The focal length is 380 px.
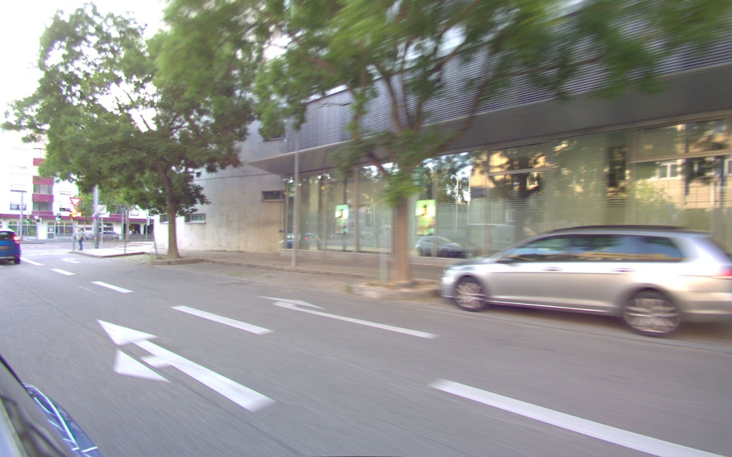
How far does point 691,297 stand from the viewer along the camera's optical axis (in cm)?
487

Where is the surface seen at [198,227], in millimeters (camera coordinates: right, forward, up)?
(-9641, 22722, -14)

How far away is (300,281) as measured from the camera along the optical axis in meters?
11.3

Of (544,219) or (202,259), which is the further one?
(202,259)

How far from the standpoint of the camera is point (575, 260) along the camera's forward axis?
5754 mm

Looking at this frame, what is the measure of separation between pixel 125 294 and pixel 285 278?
4382 millimetres

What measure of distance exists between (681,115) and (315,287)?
951 centimetres

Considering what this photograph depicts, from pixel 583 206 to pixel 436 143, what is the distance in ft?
15.2

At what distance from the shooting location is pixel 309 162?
15830 mm

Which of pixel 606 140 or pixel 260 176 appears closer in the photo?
pixel 606 140

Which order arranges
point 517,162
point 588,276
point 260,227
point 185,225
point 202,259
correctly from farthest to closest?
point 185,225 → point 260,227 → point 202,259 → point 517,162 → point 588,276

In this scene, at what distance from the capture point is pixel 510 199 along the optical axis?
13.0 meters

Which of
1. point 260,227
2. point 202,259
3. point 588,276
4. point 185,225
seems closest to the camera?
point 588,276

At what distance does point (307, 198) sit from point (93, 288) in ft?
34.2

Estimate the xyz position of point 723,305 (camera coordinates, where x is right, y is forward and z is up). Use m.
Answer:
(4.46, 4.68, -0.94)

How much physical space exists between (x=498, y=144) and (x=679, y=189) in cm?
449

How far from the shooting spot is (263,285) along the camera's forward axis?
35.3ft

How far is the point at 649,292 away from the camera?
5.16 metres

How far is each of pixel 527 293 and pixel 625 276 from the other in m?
1.37

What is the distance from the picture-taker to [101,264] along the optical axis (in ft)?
59.3

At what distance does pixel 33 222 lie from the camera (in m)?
60.9

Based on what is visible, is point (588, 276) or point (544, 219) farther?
point (544, 219)

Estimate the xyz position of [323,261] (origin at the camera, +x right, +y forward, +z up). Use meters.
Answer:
(-1.55, 16.00, -1.39)
